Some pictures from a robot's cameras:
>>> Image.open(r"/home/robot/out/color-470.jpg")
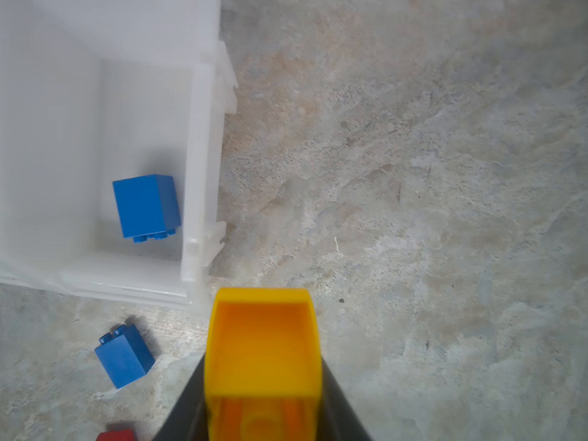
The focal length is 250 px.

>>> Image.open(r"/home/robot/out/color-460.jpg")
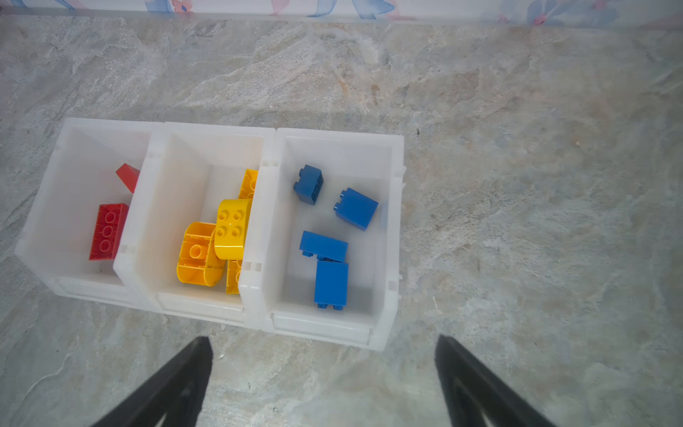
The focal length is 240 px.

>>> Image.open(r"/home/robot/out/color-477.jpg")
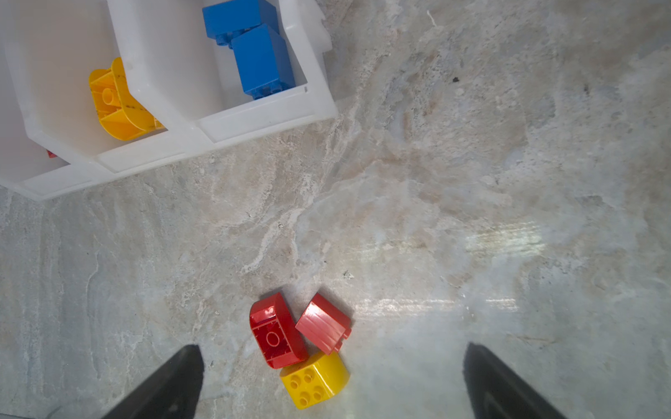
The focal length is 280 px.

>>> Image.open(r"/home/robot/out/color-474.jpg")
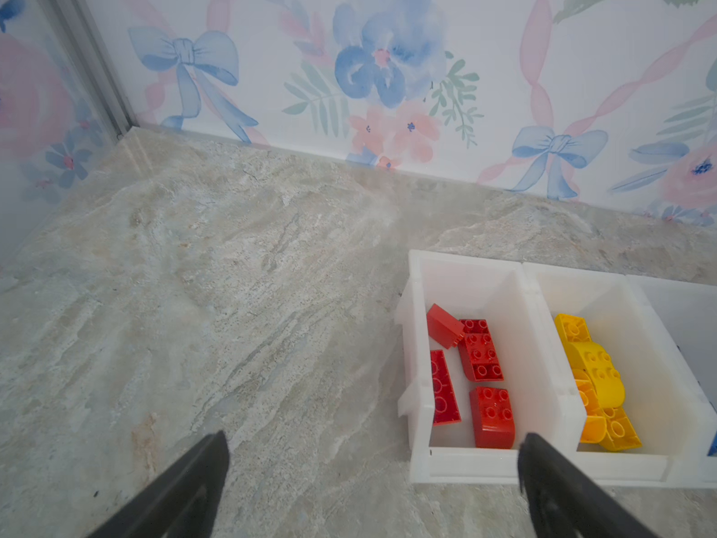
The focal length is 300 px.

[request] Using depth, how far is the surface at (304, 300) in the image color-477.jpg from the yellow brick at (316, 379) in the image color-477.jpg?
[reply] Around 62 mm.
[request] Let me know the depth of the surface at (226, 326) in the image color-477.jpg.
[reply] Around 298 mm.
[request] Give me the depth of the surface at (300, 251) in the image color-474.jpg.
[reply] Around 384 mm.
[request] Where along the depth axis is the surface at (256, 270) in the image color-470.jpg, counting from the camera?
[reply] Around 206 mm.
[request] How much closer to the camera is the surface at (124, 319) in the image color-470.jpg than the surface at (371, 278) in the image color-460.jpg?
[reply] 61 mm.
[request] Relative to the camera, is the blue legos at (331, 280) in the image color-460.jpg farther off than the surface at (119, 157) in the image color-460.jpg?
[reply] No.
